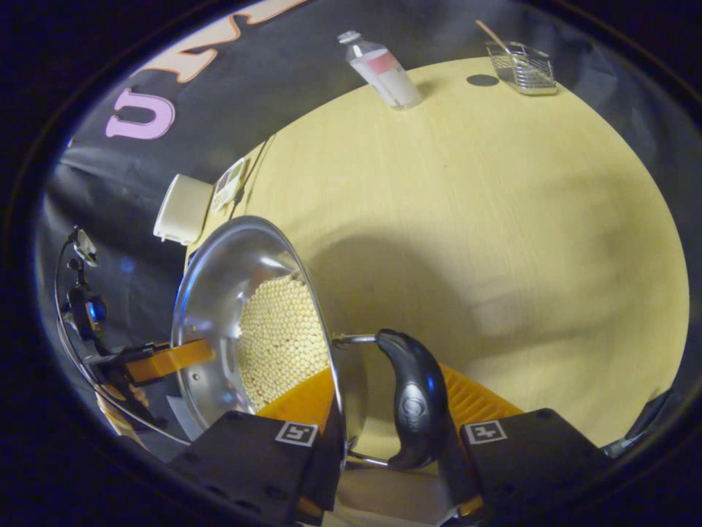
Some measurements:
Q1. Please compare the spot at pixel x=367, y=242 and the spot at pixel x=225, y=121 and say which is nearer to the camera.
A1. The spot at pixel x=367, y=242.

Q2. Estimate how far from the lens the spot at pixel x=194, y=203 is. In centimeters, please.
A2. 63.2 centimeters.

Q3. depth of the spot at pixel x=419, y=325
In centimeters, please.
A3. 21.1 centimeters.

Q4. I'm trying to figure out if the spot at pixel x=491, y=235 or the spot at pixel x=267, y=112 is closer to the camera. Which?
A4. The spot at pixel x=491, y=235.

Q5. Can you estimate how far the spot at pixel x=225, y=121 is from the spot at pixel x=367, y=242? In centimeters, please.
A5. 55.5 centimeters.

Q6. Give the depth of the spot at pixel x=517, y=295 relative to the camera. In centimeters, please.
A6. 16.3 centimeters.

